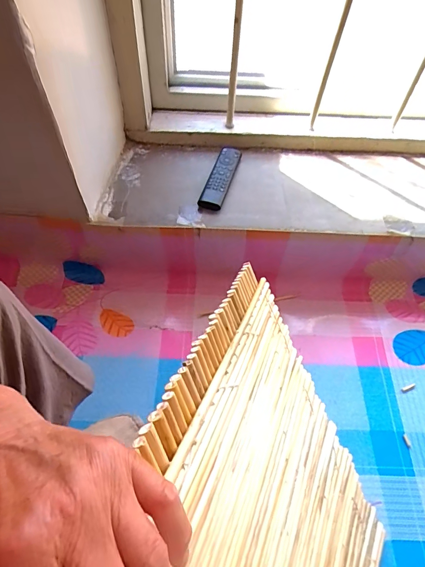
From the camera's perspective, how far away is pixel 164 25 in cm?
55.4

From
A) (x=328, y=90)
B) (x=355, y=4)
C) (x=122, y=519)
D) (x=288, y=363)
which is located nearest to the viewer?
(x=122, y=519)

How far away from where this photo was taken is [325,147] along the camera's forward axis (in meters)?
0.727

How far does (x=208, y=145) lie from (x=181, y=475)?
649mm

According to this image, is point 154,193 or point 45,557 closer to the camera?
point 45,557

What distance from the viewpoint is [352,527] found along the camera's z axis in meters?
0.461

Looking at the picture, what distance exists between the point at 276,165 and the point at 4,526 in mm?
686

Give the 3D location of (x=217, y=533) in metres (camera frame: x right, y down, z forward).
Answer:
(0.003, 0.169, 0.245)

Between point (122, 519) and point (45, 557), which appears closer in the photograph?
point (45, 557)

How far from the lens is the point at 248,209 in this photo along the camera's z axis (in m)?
0.647

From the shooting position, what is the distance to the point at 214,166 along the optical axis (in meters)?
0.676

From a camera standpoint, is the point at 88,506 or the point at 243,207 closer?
the point at 88,506

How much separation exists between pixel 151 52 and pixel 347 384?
0.650m

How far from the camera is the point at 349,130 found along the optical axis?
2.350 feet

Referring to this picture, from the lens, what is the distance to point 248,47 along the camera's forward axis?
2.010ft

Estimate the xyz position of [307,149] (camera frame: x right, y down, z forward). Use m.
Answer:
(0.190, -0.267, 0.725)

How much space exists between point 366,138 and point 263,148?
0.670 ft

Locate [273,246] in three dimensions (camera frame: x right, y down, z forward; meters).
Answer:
(0.111, -0.068, 0.657)

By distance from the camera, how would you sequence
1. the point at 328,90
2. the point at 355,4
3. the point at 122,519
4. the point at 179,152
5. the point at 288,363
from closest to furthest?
the point at 122,519 < the point at 288,363 < the point at 355,4 < the point at 328,90 < the point at 179,152

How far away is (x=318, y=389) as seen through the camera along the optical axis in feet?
2.105

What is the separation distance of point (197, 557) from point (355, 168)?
2.300 feet

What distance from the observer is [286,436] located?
1.249 ft

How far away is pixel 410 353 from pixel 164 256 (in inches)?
19.29
